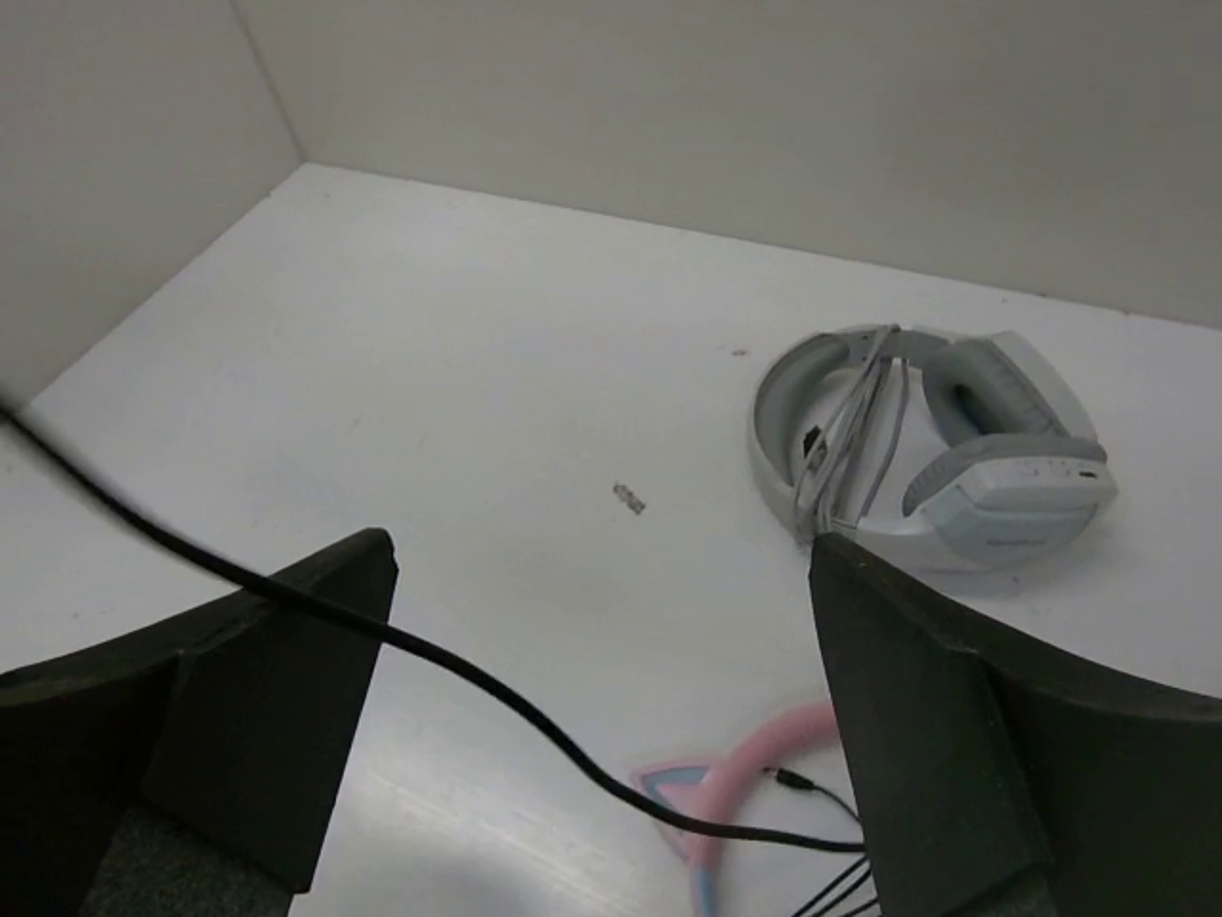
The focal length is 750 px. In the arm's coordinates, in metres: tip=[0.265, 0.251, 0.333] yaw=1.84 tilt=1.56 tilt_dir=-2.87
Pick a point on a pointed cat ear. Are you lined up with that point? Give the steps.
Pointed cat ear: pixel (673, 784)
Spot straight below the gripper: (685, 858)
Error right in the image ≈ -0.005 m
Error up in the image ≈ 0.038 m
Image right, in the arm's axes = (cos(yaw), sin(yaw)) = (cos(1.84), sin(1.84)) = (-0.266, 0.964)
Image up, in the arm's axes = (-sin(yaw), cos(yaw)) = (-0.964, -0.266)
Move = error right * image right + error up * image up = -0.005 * (-0.266, 0.964) + 0.038 * (-0.964, -0.266) = (-0.035, -0.015) m
Goal = tip + move = (0.265, 0.251) + (-0.035, -0.015) = (0.230, 0.236) m
Length of the move = sqrt((-0.035)^2 + (-0.015)^2) = 0.038 m
Lined up (within 0.02 m)? 0.038 >= 0.02, so no
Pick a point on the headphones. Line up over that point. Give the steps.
Headphones: pixel (1020, 482)
Spot straight below the gripper: (685, 858)
Error right in the image ≈ 0.196 m
Error up in the image ≈ 0.172 m
Image right, in the arm's axes = (cos(yaw), sin(yaw)) = (cos(1.84), sin(1.84)) = (-0.266, 0.964)
Image up, in the arm's axes = (-sin(yaw), cos(yaw)) = (-0.964, -0.266)
Move = error right * image right + error up * image up = 0.196 * (-0.266, 0.964) + 0.172 * (-0.964, -0.266) = (-0.218, 0.143) m
Goal = tip + move = (0.265, 0.251) + (-0.218, 0.143) = (0.047, 0.394) m
Length of the move = sqrt((-0.218)^2 + 0.143^2) = 0.261 m
Lined up before moving (within 0.02 m)? 0.261 >= 0.02, so no
